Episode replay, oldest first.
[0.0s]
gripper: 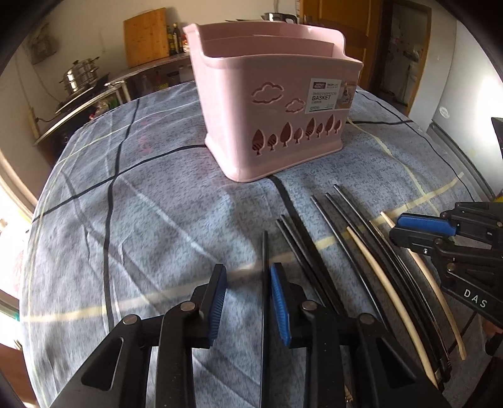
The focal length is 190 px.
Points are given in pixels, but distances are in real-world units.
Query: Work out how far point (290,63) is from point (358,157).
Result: 0.136 metres
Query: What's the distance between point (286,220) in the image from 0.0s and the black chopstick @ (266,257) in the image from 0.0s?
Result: 0.034 metres
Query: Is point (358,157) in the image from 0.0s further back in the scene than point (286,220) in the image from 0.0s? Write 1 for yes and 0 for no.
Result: 1
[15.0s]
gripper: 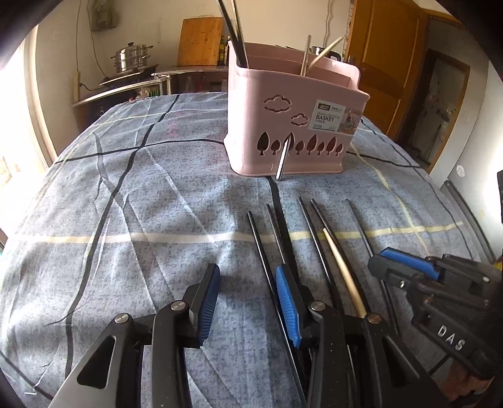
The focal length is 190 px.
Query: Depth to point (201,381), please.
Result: 0.078 metres
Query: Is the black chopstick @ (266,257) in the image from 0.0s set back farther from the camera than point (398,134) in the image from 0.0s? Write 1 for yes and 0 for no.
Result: 0
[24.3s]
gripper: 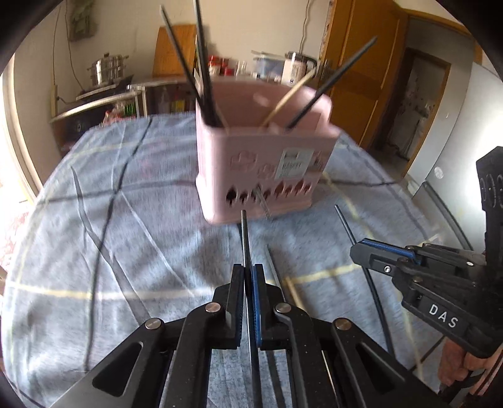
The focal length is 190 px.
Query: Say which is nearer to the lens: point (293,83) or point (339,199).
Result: Point (339,199)
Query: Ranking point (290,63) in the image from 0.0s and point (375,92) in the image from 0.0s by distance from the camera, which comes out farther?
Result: Point (375,92) in the image from 0.0s
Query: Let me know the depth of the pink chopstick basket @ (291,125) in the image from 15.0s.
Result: 0.167 metres
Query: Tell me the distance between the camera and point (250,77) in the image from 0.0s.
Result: 0.099 metres
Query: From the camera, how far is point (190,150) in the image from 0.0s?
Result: 0.199 metres
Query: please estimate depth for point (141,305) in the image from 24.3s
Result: 0.140 metres
